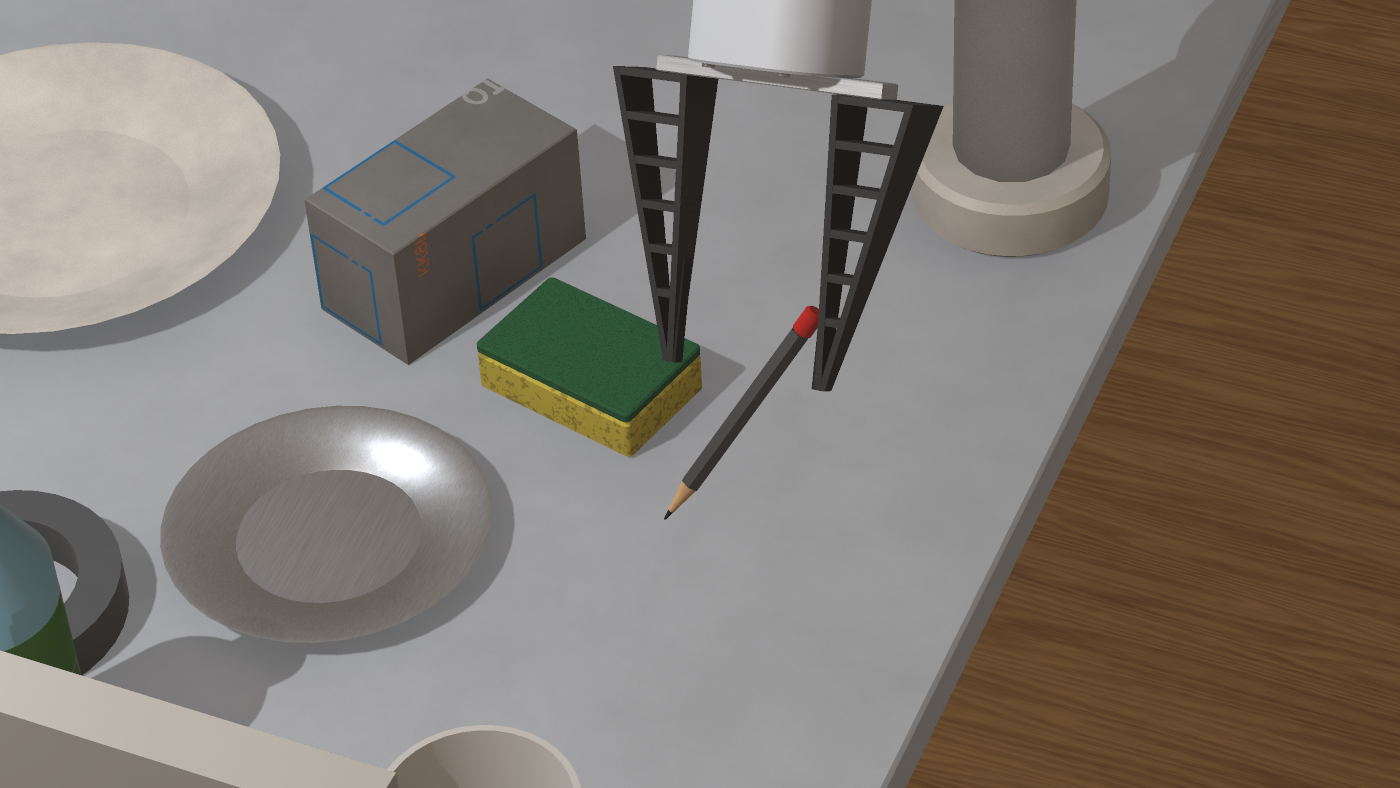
viewer distance to the box at (446, 220):
6 feet.
the spot at pixel (1127, 671) camera distance:
9 feet.
the pencil at (746, 406) z distance from camera:
4 feet.
camera-nearest of the spot at pixel (56, 686) and the spot at pixel (394, 361):
The spot at pixel (56, 686).
the sponge at (587, 366) z-depth:
5 feet.
